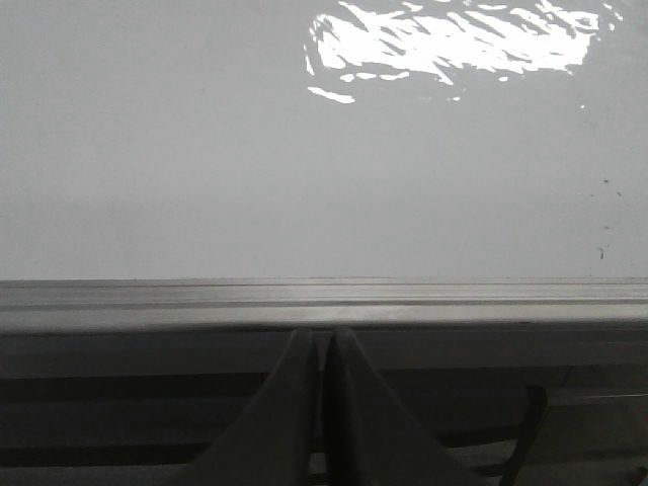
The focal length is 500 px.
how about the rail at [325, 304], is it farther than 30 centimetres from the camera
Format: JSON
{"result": false}
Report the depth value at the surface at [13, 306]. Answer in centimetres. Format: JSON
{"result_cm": 17.5}
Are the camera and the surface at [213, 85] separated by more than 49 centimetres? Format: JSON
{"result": false}
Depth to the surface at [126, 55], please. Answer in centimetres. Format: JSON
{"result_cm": 20.1}
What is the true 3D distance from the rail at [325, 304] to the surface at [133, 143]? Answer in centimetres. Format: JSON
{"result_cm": 9.9}
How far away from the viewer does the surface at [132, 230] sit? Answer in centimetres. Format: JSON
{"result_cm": 19.5}
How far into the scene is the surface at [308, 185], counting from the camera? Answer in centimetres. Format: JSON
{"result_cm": 20.3}
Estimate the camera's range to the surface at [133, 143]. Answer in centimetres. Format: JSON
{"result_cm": 19.8}
